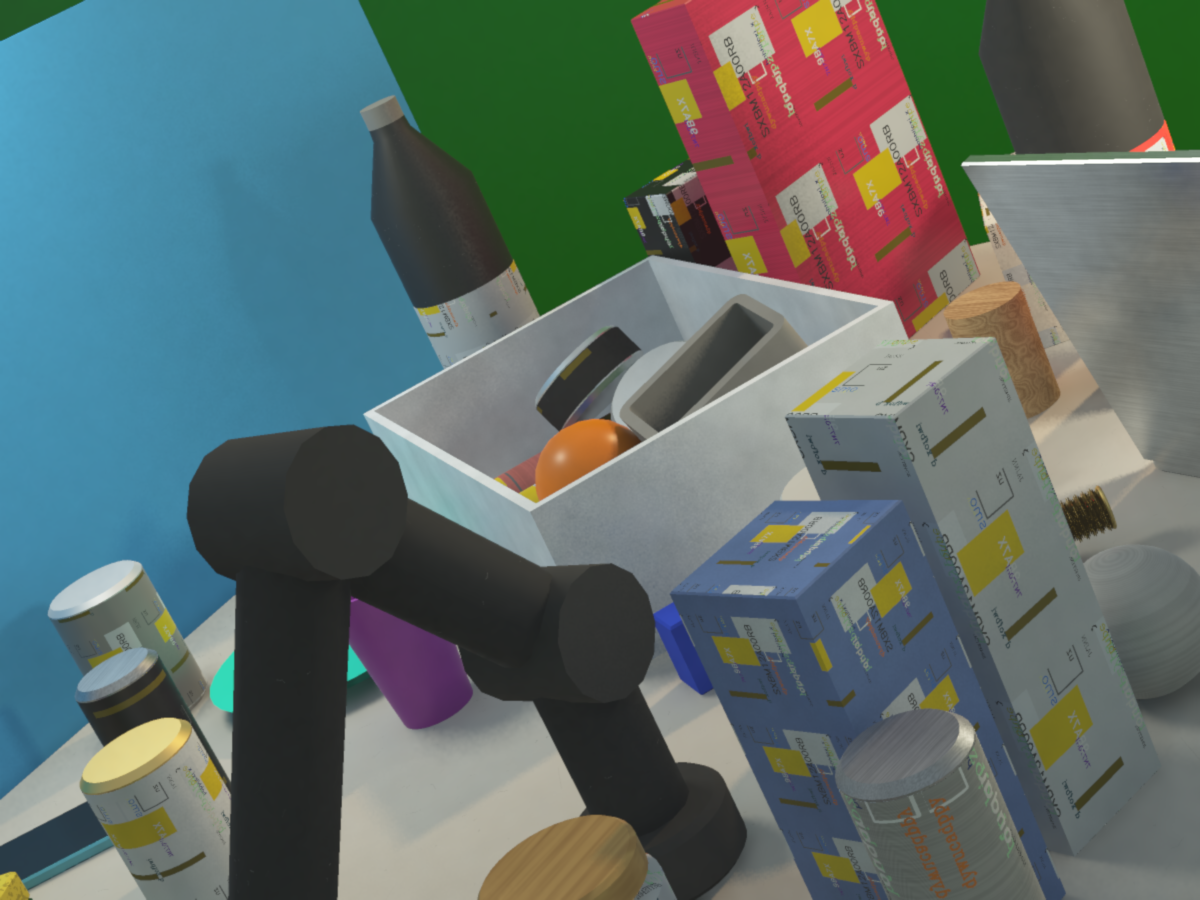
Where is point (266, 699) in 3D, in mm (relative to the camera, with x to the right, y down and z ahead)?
(-139, 104, 829)

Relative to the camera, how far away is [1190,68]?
3.342m

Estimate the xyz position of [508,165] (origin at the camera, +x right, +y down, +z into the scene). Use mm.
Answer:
(-173, -539, 3761)

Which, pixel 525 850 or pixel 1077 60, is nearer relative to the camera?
pixel 525 850

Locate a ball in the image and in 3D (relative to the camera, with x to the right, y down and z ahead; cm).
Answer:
[1150, 615], at (24.5, 7.4, 88.4)

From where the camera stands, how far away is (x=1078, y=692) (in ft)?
2.748

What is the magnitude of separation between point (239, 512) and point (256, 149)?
3.206 ft

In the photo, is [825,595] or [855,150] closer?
[825,595]

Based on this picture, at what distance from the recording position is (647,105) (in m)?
3.633

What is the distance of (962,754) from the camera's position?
2.283 feet

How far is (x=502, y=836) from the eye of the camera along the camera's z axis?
1.068 metres

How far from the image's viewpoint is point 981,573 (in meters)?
0.802

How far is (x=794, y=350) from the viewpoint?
4.000 ft

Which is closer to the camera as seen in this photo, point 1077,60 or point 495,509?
point 1077,60

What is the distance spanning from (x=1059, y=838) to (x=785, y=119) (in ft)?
2.315

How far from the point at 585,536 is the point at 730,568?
39.5cm

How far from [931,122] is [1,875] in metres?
2.602

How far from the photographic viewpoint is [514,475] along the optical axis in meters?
1.426
